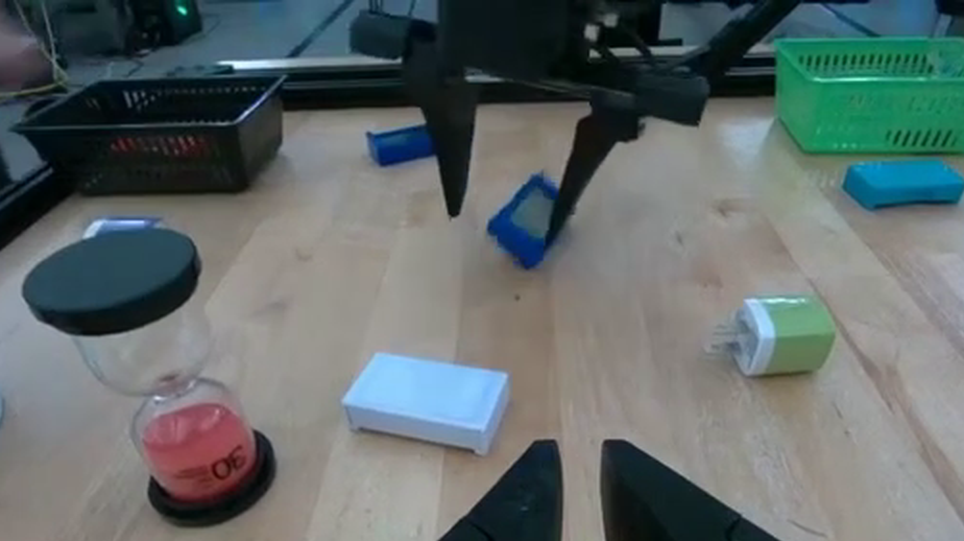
Input: To get the red-sand hourglass over to the white block @ (421, 399), would it have to move closer to the camera or farther from the camera?
Output: farther
Input: Should the gripper move down or up in the image if it needs to close in on the red-sand hourglass?
Output: up
Input: In the camera image, is the white block @ (421, 399) up or down from the red-sand hourglass?
Output: down
Input: The red-sand hourglass is the destination. Which way should the white block @ (421, 399) be pushed: left or right?
Output: left
